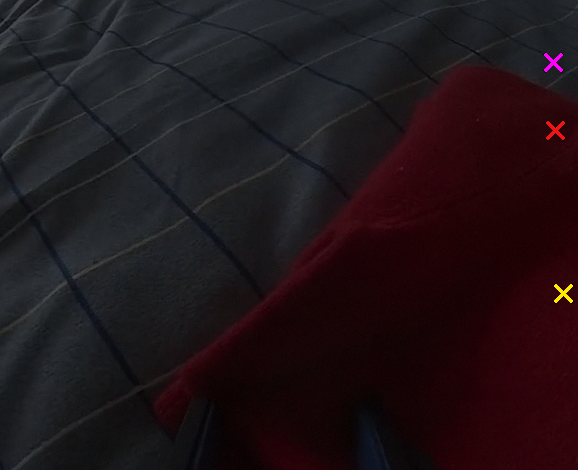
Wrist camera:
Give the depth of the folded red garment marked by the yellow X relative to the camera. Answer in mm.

126

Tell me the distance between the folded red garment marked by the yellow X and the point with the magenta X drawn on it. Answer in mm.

214

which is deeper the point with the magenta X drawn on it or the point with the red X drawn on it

point with the magenta X drawn on it

